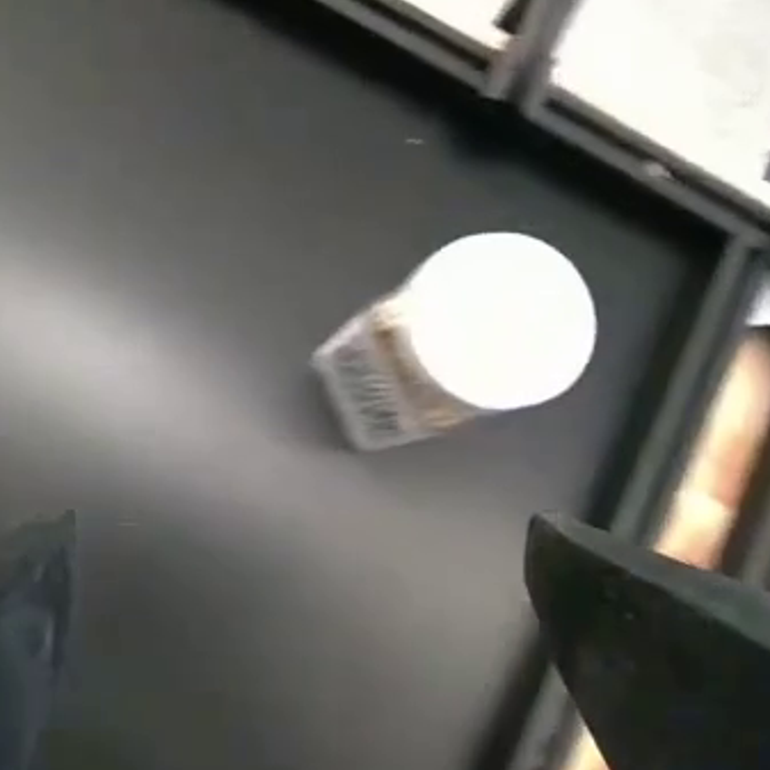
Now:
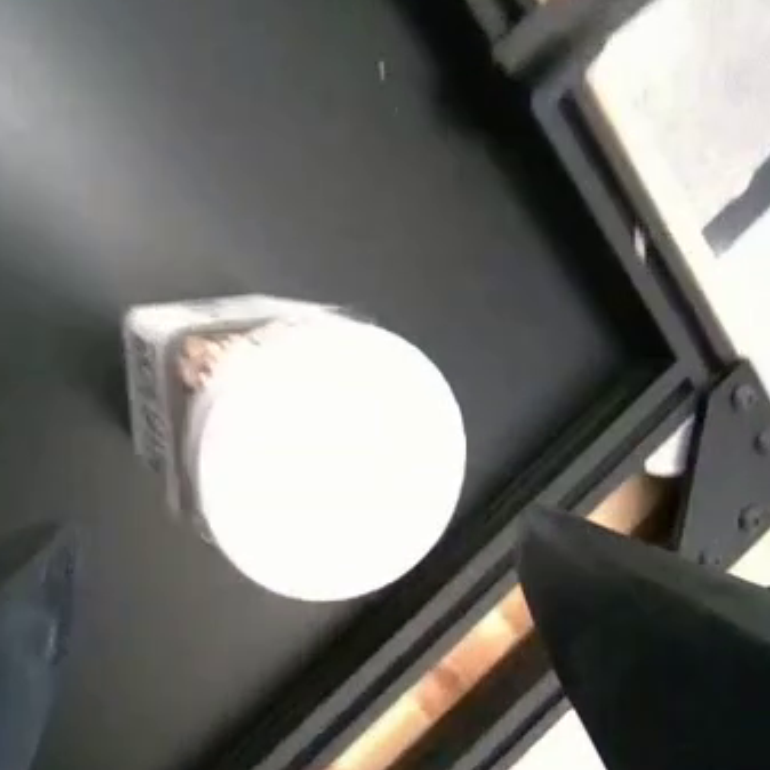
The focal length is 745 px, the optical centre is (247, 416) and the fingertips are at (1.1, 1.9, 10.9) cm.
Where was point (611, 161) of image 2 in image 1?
[603, 125]
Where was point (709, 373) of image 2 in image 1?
[767, 236]
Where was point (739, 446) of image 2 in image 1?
out of view
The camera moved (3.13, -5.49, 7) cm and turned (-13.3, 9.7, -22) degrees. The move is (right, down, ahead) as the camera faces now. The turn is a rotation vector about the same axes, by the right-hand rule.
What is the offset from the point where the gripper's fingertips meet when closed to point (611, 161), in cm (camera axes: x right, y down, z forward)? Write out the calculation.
Same point in image 1: (603, 125)
Lens distortion: small
With the camera's turn undone = (603, 125) rotated by (13.3, -9.7, 22) degrees = (602, 83)
Parallax in y = 83 - 161 = -78 px
Pixels from centre = 83 - 416 = -333 px
Depth = (focal length * move down - pixels from centre * move ahead) / parallax = (745 * (-5.49) - (-333) * 7) / (-78) = (-4090.05 - (-2331)) / (-78) = -1759.05 / (-78) = 22.6 cm
Right of the camera = (x - centre x) * depth / focal length = (611 - 247) * 22.6 / 745 = 11.0 cm
Down from the camera = (y - centre y) * depth / focal length = (161 - 416) * 22.6 / 745 = -7.7 cm
Offset = (right, down, depth) - fingertips = (11.0, -7.7, 22.6) - (1.1, 1.9, 10.9) = (9.9, -9.6, 11.7) cm
Between the fingers? no
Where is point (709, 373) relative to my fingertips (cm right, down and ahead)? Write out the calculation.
Same point in image 1: (767, 236)
Lens distortion: small
With the camera's turn undone = (767, 236) rotated by (13.3, -9.7, 22) degrees = (678, 255)
Parallax in y = 255 - 373 = -118 px
Pixels from centre = 255 - 416 = -161 px
Depth = (focal length * move down - pixels from centre * move ahead) / parallax = (745 * (-5.49) - (-161) * 7) / (-118) = (-4090.05 - (-1127)) / (-118) = -2963.05 / (-118) = 25.1 cm
Right of the camera = (x - centre x) * depth / focal length = (709 - 247) * 25.1 / 745 = 15.6 cm
Down from the camera = (y - centre y) * depth / focal length = (373 - 416) * 25.1 / 745 = -1.4 cm
Offset = (right, down, depth) - fingertips = (15.6, -1.4, 25.1) - (1.1, 1.9, 10.9) = (14.5, -3.3, 14.2) cm
Between the fingers? no
